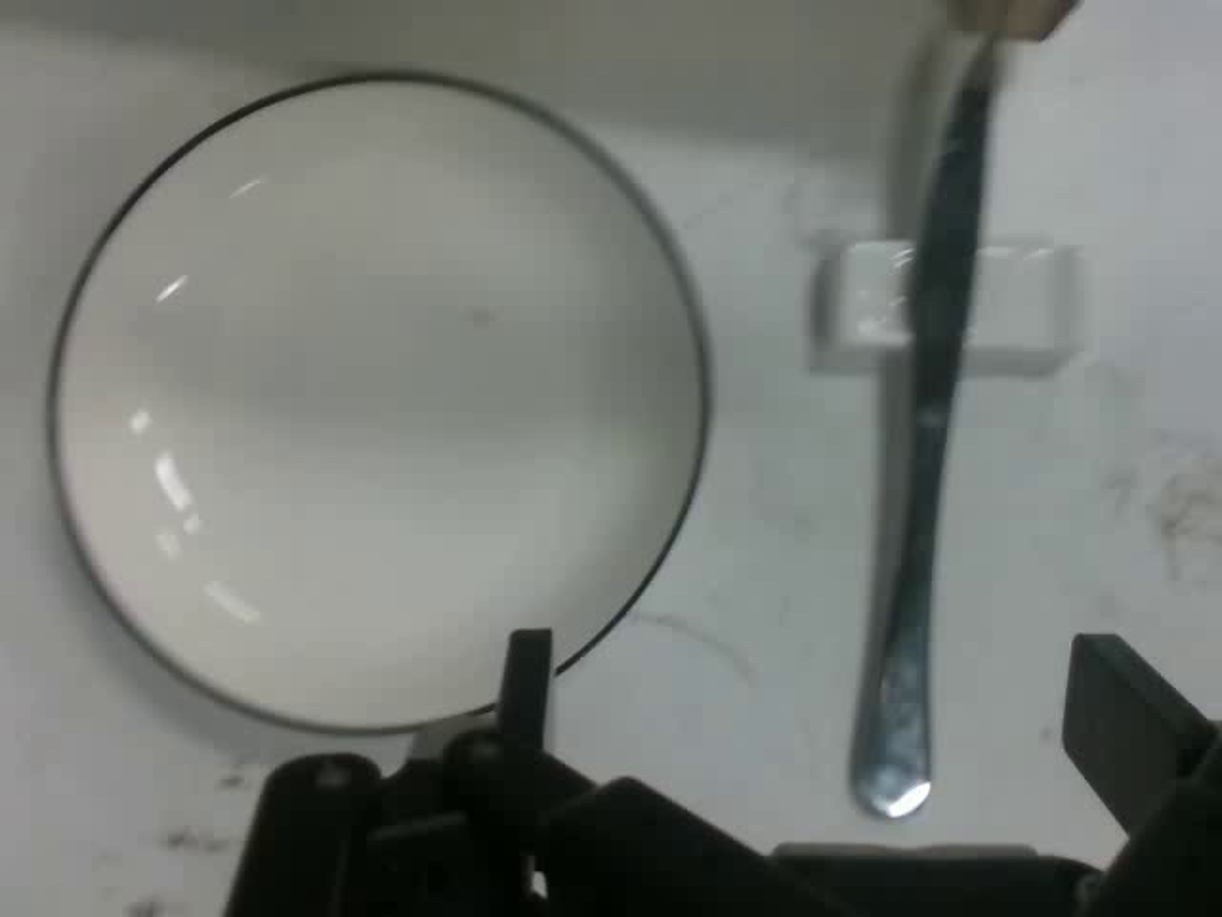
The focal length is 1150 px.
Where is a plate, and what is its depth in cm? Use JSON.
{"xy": [379, 381], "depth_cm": 33.5}
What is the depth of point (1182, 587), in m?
0.333
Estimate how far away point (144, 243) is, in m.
0.331
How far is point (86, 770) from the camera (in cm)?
32.6
